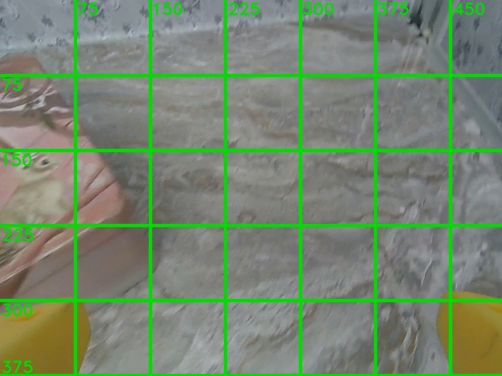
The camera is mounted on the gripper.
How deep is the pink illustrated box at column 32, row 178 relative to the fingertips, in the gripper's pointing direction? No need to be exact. 0.11 m
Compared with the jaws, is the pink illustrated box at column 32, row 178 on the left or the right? left
